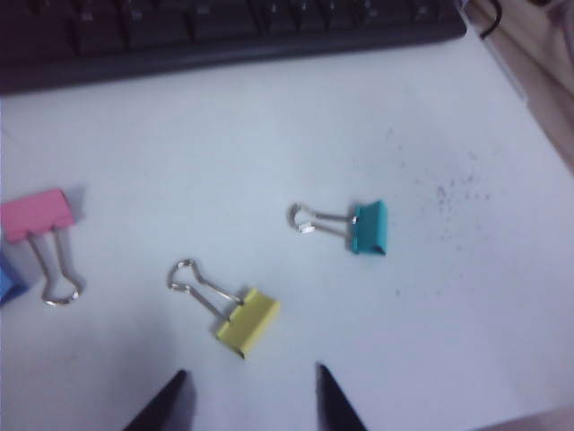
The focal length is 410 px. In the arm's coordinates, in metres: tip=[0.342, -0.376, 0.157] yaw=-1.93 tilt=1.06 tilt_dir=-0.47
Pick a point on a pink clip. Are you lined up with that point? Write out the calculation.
Pink clip: at (36, 215)
Spot straight below the gripper: (227, 412)
Offset right in the picture ≈ -0.088 m
Offset up in the picture ≈ 0.069 m
Picture right, in the arm's axes = (cos(yaw), sin(yaw)) = (cos(-1.93), sin(-1.93)) = (-0.352, -0.936)
Picture up, in the arm's axes = (-sin(yaw), cos(yaw)) = (0.936, -0.352)
Move = offset right × picture right + offset up × picture up = -0.088 × (-0.352, -0.936) + 0.069 × (0.936, -0.352) = (0.096, 0.058) m
Goal = tip + move = (0.342, -0.376) + (0.096, 0.058) = (0.438, -0.318) m
Distance to move = √(0.096² + 0.058²) = 0.112 m
Lined up (within 0.02 m)? 0.112 ≥ 0.02, so no
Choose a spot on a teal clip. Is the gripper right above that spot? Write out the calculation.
Teal clip: at (368, 227)
Spot straight below the gripper: (227, 412)
Offset right in the picture ≈ 0.059 m
Offset up in the picture ≈ 0.084 m
Picture right, in the arm's axes = (cos(yaw), sin(yaw)) = (cos(-1.93), sin(-1.93)) = (-0.352, -0.936)
Picture up, in the arm's axes = (-sin(yaw), cos(yaw)) = (0.936, -0.352)
Move = offset right × picture right + offset up × picture up = 0.059 × (-0.352, -0.936) + 0.084 × (0.936, -0.352) = (0.058, -0.085) m
Goal = tip + move = (0.342, -0.376) + (0.058, -0.085) = (0.400, -0.461) m
Distance to move = √(0.058² + (-0.085)²) = 0.103 m
Lined up (within 0.02 m)? 0.103 ≥ 0.02, so no
